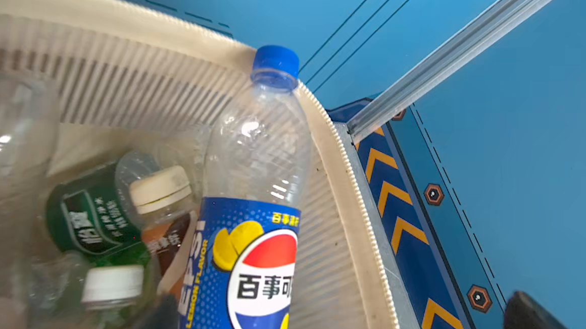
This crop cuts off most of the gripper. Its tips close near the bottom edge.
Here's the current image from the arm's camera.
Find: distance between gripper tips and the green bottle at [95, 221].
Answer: 8.6 in
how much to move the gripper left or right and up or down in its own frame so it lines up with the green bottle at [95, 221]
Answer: 6.5 in left / 2.9 in down
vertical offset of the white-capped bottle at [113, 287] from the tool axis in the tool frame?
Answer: 3.2 in down
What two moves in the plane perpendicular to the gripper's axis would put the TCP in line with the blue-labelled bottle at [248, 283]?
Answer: 1.7 in left / 2.0 in down
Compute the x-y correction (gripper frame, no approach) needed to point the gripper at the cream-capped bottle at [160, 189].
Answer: 4.7 in left / 2.1 in down
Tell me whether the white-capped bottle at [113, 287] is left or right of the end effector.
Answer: left
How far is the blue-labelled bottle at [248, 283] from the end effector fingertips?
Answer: 3.4 in
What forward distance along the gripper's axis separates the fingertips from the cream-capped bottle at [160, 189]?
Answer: 4.9 in
